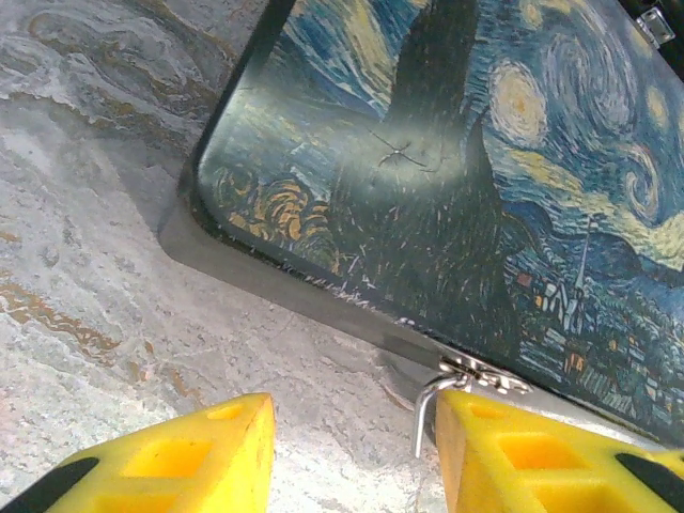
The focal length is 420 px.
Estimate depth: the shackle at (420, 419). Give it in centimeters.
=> ~20.1 cm
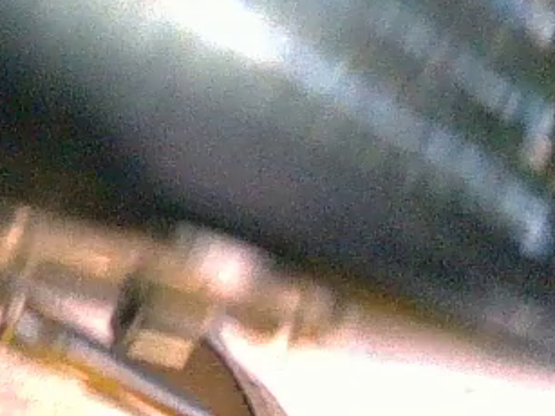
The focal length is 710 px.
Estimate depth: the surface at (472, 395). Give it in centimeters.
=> ~18.1 cm
